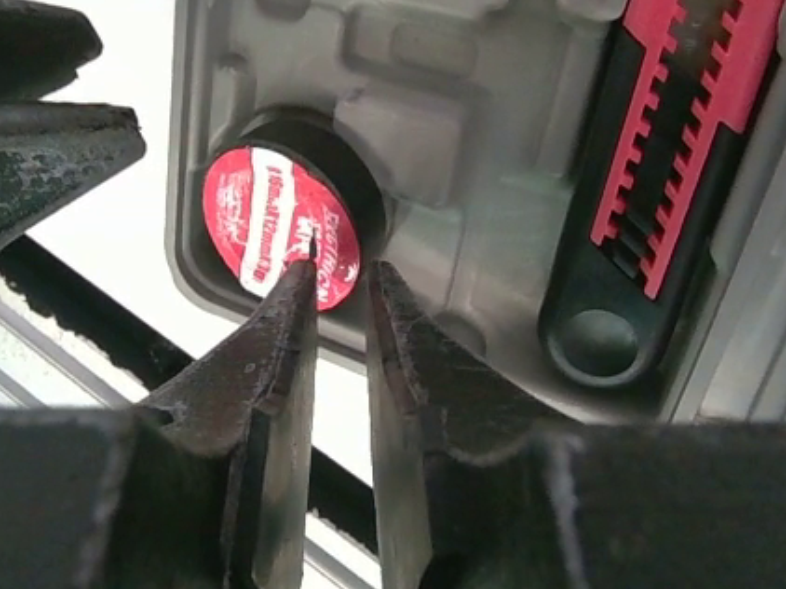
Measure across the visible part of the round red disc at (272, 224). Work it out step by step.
Physical size ≈ 4.2 cm
Edge pixels: (212, 164), (345, 297)
Size in the image = sqrt((345 - 212)^2 + (297 - 164)^2) = 188 px
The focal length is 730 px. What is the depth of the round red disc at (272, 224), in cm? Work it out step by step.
Depth = focal length * physical size / size in the image = 730 * 4.2 / 188 = 16.3 cm
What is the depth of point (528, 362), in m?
0.16
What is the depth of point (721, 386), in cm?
13.4
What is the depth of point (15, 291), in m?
0.25
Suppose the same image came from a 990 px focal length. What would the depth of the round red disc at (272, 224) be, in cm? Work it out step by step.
Depth = focal length * physical size / size in the image = 990 * 4.2 / 188 = 22.1 cm
